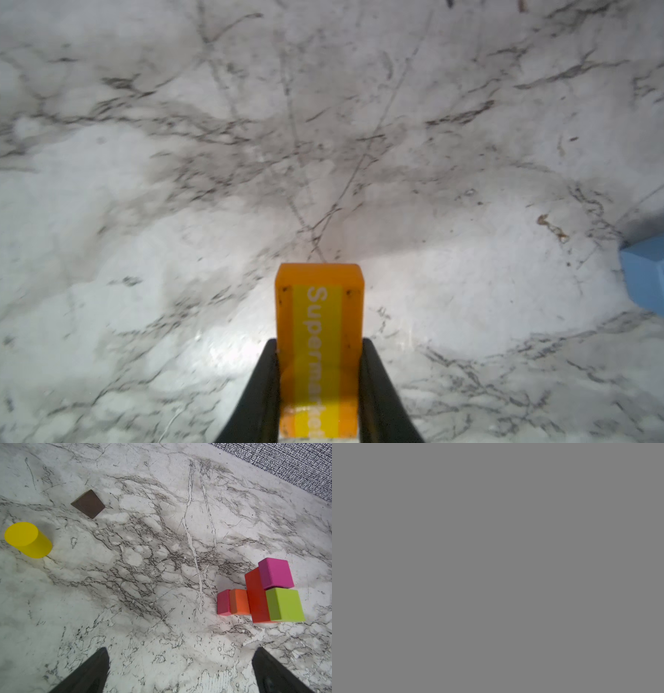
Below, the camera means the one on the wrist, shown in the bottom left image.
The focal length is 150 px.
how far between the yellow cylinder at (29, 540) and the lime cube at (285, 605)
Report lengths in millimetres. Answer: 282 mm
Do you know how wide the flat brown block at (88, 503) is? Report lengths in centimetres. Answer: 3 cm
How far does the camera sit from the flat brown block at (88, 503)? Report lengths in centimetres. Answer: 22 cm
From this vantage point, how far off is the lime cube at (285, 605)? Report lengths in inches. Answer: 6 in
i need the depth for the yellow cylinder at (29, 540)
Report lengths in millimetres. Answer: 165 mm
